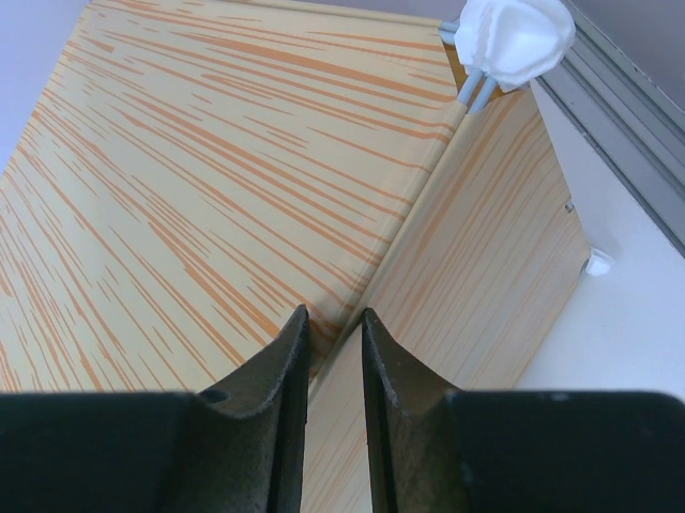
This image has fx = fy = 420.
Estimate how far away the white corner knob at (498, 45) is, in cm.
12.2
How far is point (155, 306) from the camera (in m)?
0.21
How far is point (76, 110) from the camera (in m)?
0.32
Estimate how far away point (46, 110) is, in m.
0.36
